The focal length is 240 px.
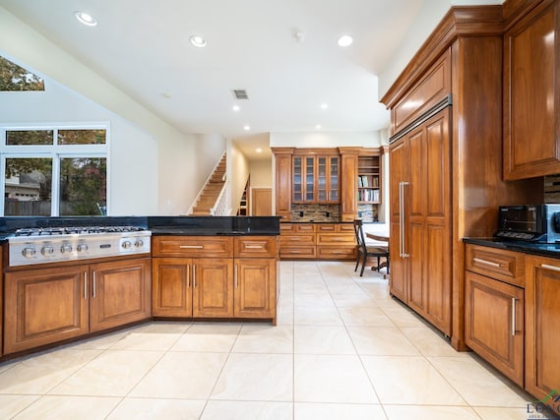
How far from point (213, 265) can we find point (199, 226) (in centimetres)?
46

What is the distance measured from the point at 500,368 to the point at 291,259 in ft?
13.4

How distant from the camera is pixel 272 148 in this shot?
567 centimetres

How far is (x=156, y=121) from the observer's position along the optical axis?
5009mm

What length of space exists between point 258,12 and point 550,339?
318 centimetres

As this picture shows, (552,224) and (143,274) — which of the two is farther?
(143,274)

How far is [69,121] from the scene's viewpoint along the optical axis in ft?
17.2

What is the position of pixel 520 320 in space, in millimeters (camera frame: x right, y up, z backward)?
(1420, -651, -1343)

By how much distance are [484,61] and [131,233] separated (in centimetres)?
332

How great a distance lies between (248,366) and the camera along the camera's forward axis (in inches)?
67.9

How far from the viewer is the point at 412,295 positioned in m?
2.48

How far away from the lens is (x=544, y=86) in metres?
1.44

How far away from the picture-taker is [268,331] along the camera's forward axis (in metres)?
2.23

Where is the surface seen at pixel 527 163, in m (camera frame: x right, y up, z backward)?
(1.72, 0.32, -1.58)

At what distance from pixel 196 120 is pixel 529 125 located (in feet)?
17.3

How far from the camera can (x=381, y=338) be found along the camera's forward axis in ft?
6.75

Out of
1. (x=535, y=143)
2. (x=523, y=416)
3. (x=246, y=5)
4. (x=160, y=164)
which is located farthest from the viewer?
(x=160, y=164)

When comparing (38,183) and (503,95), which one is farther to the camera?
(38,183)

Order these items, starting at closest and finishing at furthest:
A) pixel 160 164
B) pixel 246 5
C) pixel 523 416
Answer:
1. pixel 523 416
2. pixel 246 5
3. pixel 160 164

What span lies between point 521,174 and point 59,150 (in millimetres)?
7458

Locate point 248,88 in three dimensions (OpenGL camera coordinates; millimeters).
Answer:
(-476, 1890, -3726)

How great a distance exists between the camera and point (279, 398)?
1.41 meters

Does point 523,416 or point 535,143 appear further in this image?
point 535,143
